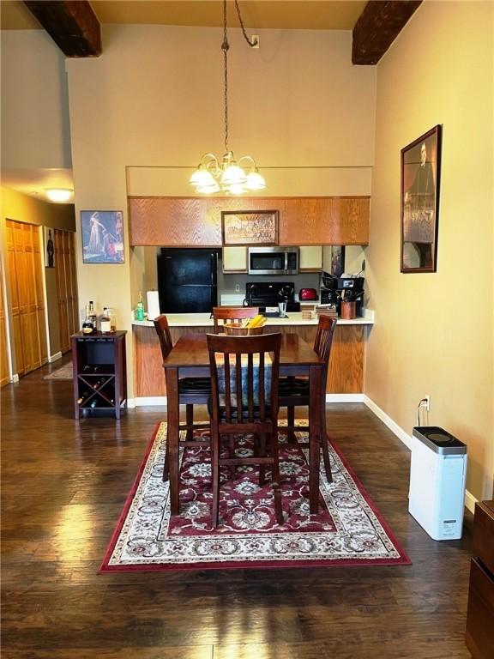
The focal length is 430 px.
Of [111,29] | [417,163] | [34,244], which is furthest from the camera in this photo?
[34,244]

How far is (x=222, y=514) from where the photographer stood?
2.44m

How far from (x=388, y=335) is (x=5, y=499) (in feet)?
10.2

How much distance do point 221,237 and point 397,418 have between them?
2.37 meters

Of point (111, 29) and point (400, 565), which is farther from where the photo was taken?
point (111, 29)

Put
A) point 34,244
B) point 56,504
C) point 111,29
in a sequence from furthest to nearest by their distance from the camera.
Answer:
point 34,244 > point 111,29 > point 56,504

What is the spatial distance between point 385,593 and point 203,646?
31.4 inches

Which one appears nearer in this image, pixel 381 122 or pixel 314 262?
pixel 381 122

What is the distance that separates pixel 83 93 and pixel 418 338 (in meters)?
3.68

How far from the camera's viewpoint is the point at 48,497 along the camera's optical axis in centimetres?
266

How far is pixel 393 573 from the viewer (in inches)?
77.7

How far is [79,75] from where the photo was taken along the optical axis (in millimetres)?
3982

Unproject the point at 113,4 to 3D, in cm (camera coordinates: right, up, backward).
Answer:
(-113, 274, -364)

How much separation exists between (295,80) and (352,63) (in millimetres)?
554

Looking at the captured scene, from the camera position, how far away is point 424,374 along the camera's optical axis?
306cm

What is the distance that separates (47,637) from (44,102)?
4.35 metres

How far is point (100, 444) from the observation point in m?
3.45

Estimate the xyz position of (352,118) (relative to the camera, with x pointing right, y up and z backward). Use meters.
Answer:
(1.01, 2.03, -4.15)

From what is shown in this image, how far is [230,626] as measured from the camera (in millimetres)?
1692

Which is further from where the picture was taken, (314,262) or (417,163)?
(314,262)

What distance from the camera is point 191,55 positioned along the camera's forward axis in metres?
4.01

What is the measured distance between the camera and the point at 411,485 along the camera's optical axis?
8.02 feet

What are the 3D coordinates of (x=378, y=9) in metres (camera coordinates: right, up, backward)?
(1.02, 2.47, -3.33)
